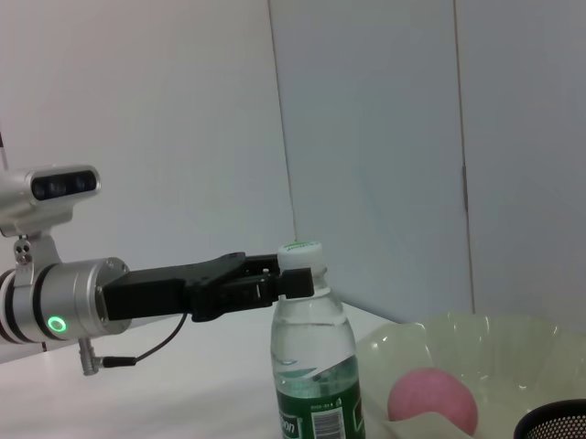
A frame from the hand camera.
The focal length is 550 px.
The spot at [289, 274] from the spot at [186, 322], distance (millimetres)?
~491 millimetres
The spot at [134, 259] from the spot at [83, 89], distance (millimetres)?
~245 millimetres
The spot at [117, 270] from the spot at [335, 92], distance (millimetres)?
~419 millimetres
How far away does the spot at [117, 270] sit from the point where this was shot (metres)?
~0.419 metres
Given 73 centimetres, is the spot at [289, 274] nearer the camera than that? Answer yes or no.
yes
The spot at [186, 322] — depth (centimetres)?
~81.5 centimetres
